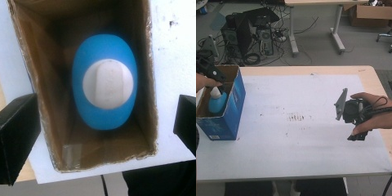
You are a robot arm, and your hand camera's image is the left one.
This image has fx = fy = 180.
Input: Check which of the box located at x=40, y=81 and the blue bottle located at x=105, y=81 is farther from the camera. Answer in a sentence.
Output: Comparing the blue bottle located at x=105, y=81 and the box located at x=40, y=81, the more distant object is the box.
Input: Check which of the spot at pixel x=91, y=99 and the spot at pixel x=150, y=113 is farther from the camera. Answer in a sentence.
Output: Comparing the spot at pixel x=150, y=113 and the spot at pixel x=91, y=99, the more distant object is the spot at pixel x=150, y=113.
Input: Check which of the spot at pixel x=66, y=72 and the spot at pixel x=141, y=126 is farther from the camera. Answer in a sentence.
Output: Comparing the spot at pixel x=141, y=126 and the spot at pixel x=66, y=72, the more distant object is the spot at pixel x=66, y=72.
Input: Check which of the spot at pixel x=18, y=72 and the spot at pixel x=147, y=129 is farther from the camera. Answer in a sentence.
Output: Comparing the spot at pixel x=147, y=129 and the spot at pixel x=18, y=72, the more distant object is the spot at pixel x=18, y=72.
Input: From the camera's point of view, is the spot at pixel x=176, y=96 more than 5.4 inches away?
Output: yes
